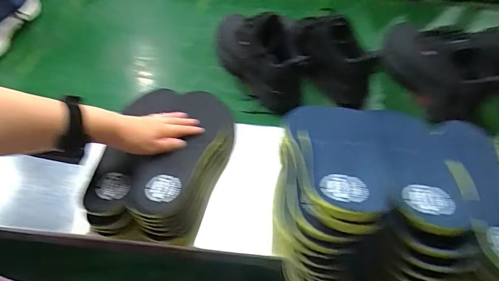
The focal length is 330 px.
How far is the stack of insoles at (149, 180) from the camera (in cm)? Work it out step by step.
Edges: (186, 92), (118, 233)
Actual size ≈ 24.2 cm
Size in the image = √((186 - 118)² + (233 - 92)²) = 157 px
Distance = focal length × actual size / size in the image = 330 × 24.2 / 157 = 50.9 cm
